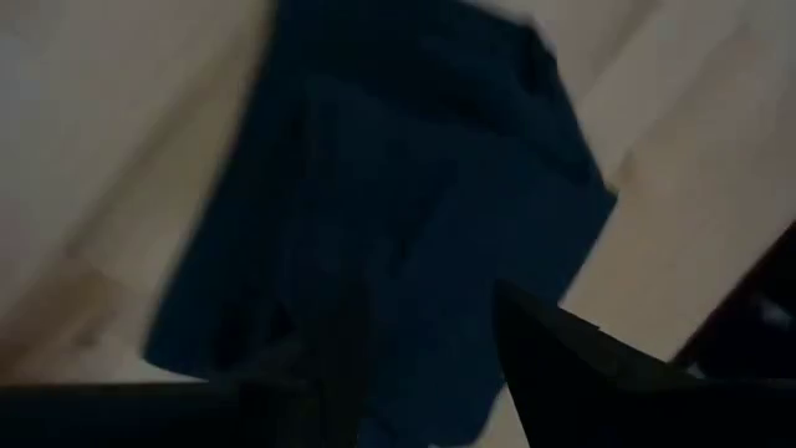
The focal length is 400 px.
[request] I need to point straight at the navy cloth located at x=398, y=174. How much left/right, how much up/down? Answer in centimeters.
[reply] 1.2 cm left, 1.4 cm up
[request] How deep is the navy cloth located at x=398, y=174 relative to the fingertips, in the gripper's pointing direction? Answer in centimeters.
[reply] roughly 9.1 cm
